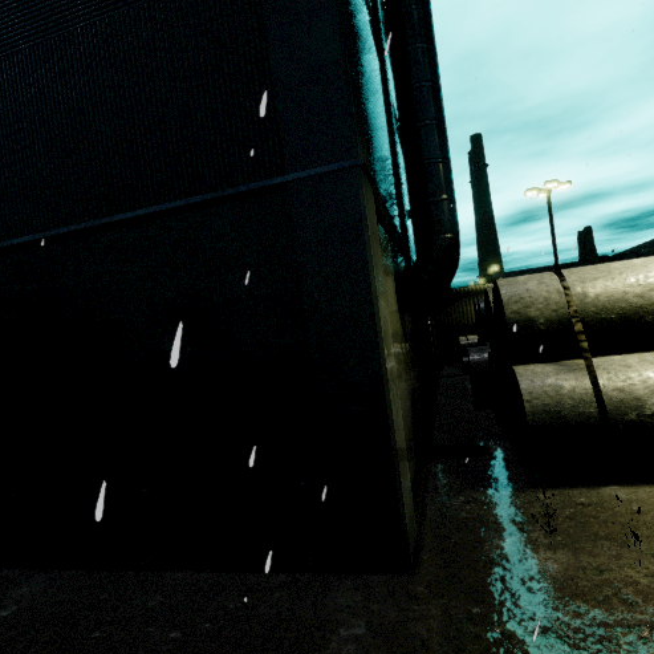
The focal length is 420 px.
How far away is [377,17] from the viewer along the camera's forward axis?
13140 millimetres

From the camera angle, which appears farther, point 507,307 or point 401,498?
point 507,307

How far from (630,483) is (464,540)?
128 inches

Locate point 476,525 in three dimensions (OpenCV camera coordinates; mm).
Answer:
(2181, 2890, 6023)

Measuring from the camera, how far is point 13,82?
6.94m

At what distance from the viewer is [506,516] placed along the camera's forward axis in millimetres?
6181

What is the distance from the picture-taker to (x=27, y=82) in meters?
6.87

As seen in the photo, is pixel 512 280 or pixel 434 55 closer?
pixel 512 280

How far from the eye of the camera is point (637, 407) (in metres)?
6.67

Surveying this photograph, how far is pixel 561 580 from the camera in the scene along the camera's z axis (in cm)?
455

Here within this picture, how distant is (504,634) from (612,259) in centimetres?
9121

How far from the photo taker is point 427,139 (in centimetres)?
927

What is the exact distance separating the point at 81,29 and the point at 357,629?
8824mm

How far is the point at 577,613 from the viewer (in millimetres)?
4017

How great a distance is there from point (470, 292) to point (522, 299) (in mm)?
20579

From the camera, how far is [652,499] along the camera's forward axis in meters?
6.08

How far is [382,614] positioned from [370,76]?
1073cm

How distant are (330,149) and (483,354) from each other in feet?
34.1

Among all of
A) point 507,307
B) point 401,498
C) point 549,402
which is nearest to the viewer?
point 401,498

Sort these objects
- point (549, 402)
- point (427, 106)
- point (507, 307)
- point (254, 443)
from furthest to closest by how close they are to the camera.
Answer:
point (427, 106), point (507, 307), point (549, 402), point (254, 443)

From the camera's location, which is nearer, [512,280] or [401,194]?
[512,280]

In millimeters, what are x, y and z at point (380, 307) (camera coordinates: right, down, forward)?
(677, -248, 5362)

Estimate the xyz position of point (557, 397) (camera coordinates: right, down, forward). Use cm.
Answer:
(393, 120, 708)
